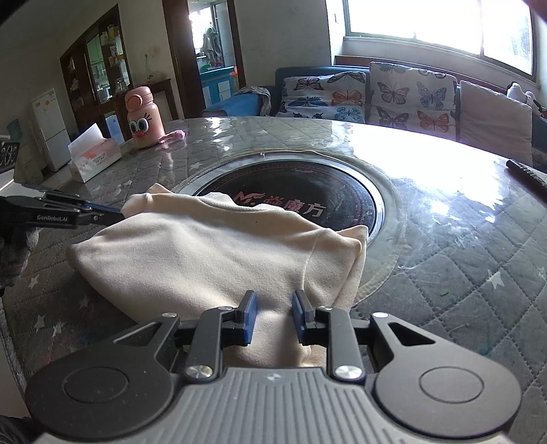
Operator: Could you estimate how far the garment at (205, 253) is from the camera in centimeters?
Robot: roughly 18.7 cm
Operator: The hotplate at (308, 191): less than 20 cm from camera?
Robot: no
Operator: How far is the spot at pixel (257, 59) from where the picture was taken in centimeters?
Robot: roughly 178.9 cm
